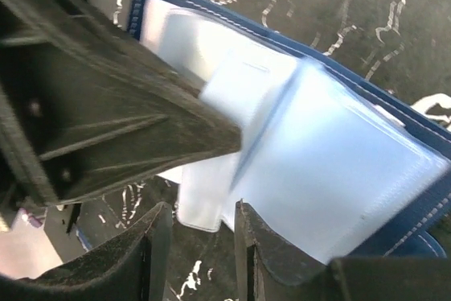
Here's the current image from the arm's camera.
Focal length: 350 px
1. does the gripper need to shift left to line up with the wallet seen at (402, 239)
nope
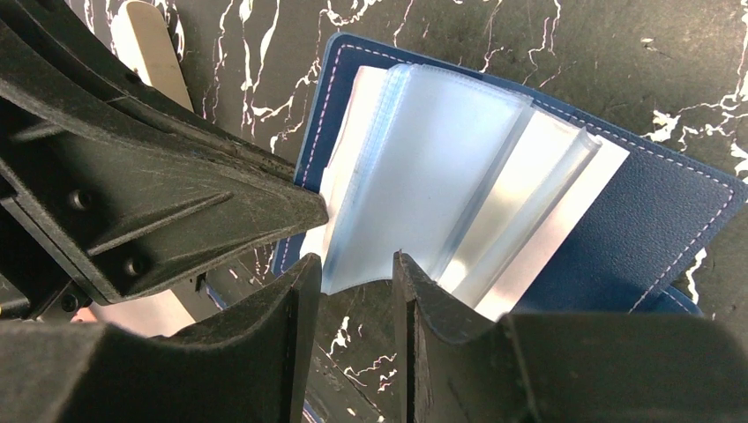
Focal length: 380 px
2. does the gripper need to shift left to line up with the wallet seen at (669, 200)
nope
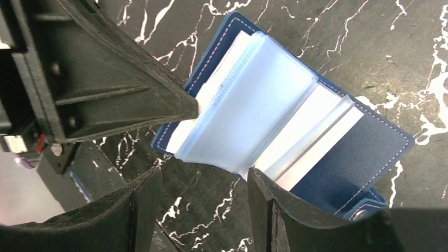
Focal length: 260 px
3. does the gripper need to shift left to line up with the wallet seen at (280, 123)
nope
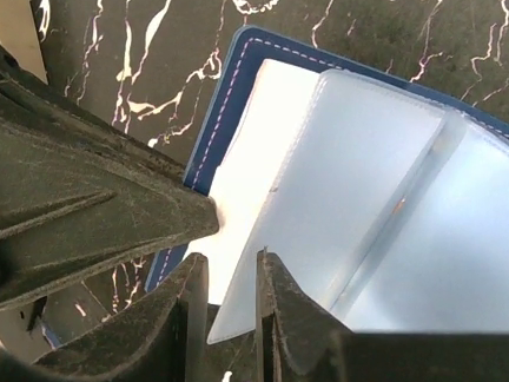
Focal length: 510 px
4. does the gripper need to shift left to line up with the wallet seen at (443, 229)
nope
